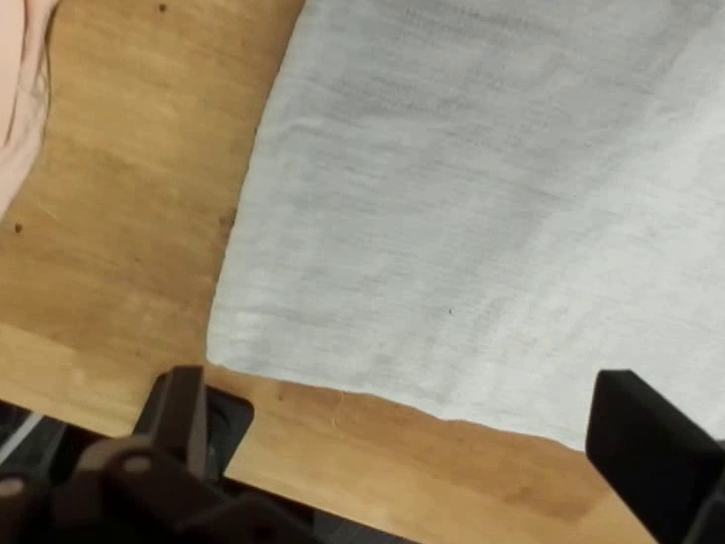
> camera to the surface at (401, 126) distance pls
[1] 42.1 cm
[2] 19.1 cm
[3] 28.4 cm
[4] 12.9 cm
[1]
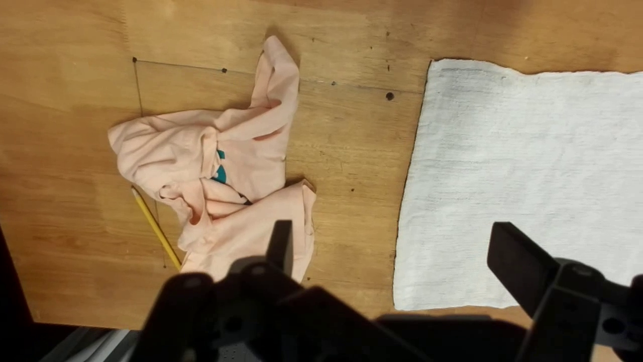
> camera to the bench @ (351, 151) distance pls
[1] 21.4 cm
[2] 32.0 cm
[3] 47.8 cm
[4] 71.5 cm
[3]
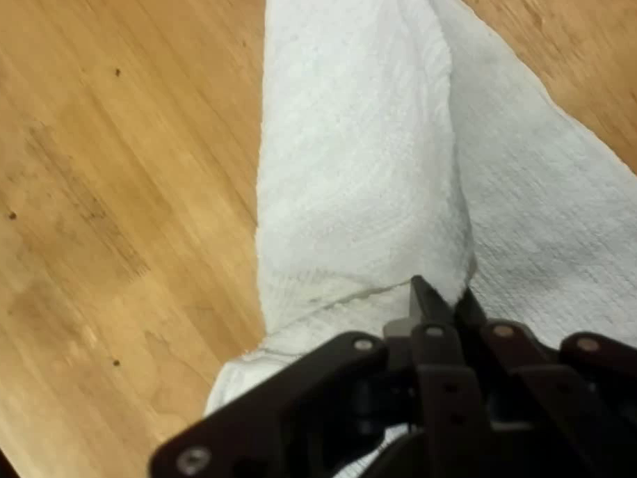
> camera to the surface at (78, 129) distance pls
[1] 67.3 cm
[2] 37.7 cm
[2]
